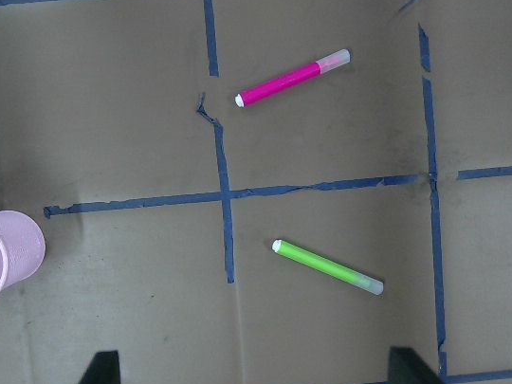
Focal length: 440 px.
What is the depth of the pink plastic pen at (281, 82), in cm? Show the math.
Physical size ≈ 13.5 cm
Edges: (236, 102), (349, 54)
Apparent size = √((349 - 236)² + (102 - 54)²) = 123 px
Depth = focal length × physical size / apparent size = 440 × 13.5 / 123 = 48.3 cm
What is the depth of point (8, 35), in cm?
49.0
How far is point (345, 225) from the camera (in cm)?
50.4
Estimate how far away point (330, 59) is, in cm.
48.4
